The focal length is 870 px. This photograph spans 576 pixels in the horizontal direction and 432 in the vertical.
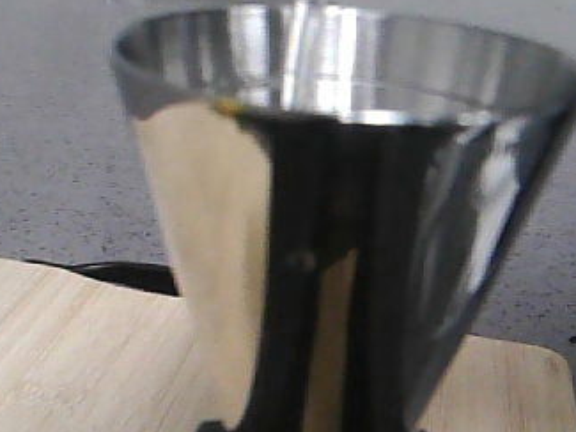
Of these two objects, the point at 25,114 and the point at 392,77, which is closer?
the point at 392,77

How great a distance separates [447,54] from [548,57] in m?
0.012

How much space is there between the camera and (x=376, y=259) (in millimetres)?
75

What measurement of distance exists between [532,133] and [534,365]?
0.219 metres

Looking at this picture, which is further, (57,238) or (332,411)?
(57,238)

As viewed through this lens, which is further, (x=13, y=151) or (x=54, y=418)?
(x=13, y=151)

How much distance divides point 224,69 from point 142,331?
0.616 ft

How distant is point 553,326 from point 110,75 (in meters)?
0.379

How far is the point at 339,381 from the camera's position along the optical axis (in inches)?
3.23

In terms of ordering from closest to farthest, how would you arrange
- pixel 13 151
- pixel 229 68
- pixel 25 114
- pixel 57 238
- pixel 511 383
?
1. pixel 229 68
2. pixel 511 383
3. pixel 57 238
4. pixel 13 151
5. pixel 25 114

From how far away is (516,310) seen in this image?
1.149ft

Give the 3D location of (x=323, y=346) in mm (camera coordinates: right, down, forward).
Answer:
(3, 12, 80)

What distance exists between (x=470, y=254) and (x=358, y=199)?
0.015 meters

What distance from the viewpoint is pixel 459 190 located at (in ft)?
0.244

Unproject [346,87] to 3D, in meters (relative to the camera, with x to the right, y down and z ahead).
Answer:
(0.007, -0.016, 0.108)

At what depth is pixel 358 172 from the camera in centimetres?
7.0

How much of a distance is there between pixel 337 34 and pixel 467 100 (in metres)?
0.018

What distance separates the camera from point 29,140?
48.1cm

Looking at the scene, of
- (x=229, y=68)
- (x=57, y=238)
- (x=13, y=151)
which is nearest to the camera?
(x=229, y=68)

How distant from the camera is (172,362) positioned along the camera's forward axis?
0.872 ft

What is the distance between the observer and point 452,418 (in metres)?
0.249

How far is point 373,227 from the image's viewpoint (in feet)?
0.240

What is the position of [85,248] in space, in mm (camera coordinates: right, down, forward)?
(-85, 14, 370)
